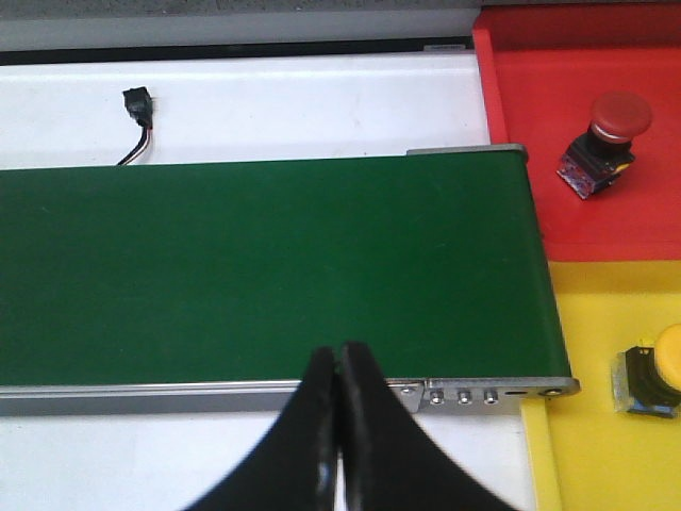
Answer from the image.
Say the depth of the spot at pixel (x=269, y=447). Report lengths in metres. 0.075
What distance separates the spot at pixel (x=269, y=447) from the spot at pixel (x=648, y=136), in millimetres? 454
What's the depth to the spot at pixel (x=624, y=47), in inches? 18.6
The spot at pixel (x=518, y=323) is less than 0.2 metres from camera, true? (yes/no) No.
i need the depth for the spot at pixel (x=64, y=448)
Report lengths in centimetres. 33.8
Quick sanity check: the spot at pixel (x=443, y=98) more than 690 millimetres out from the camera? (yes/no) No.
